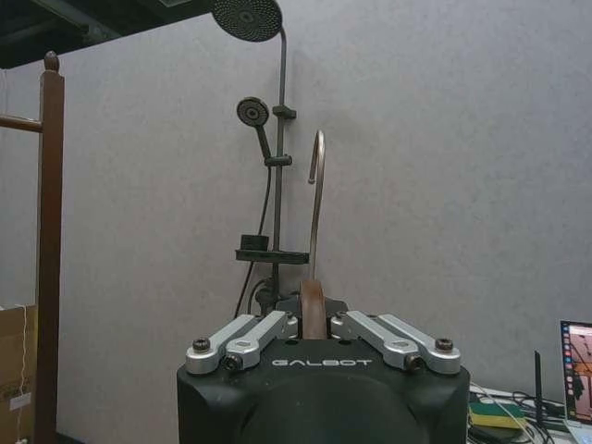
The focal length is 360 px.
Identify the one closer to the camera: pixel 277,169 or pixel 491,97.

pixel 491,97

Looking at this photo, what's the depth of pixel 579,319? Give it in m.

1.04 meters

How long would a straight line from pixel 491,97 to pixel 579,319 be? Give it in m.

0.72 meters

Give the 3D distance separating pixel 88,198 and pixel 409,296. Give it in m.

1.71 meters

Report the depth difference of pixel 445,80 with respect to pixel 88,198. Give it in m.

-0.74 meters

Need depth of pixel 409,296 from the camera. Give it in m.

1.24 meters

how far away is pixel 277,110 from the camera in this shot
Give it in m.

1.37 meters

